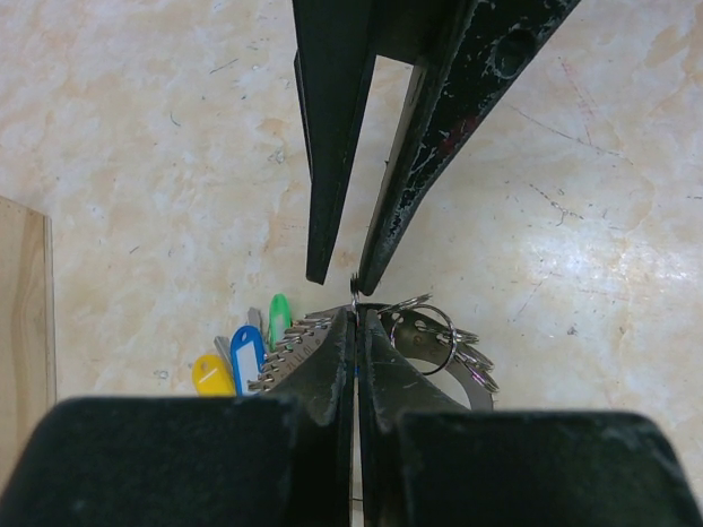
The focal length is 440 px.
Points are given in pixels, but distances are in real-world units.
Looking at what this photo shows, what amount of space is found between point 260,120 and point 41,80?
243 millimetres

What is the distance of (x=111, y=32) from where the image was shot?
38.9 cm

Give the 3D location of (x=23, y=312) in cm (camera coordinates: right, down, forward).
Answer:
(-21.2, 3.2, 28.4)

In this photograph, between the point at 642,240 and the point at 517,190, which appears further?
the point at 517,190

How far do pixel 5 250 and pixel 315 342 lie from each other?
0.251 m

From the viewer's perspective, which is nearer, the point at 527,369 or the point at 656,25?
the point at 527,369

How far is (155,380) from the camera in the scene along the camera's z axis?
266mm

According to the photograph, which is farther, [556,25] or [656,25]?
[656,25]

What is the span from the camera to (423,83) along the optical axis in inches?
4.02

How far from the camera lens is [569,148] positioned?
238 mm

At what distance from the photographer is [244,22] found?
0.343m

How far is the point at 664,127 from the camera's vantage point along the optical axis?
227mm

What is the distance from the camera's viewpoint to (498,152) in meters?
0.249

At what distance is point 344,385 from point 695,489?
18.4 centimetres

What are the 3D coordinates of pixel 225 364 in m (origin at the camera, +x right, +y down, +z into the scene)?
(-0.073, 0.058, 0.255)

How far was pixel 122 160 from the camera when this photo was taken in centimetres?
33.4

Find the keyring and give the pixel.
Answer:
[447,334]

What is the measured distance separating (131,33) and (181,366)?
11.74 inches
